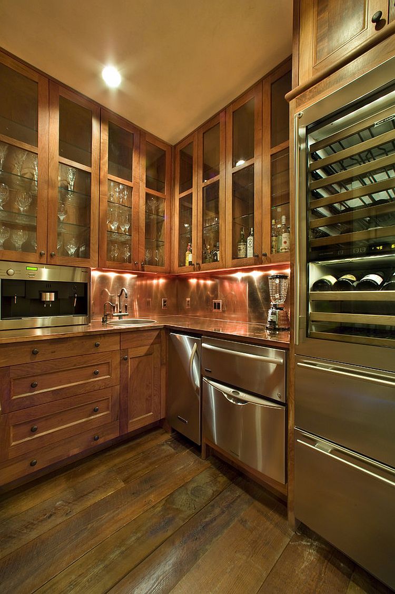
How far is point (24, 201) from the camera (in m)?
1.755
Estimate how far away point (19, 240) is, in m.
1.725
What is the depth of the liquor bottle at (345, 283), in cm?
109.9
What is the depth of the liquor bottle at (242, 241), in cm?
198.6
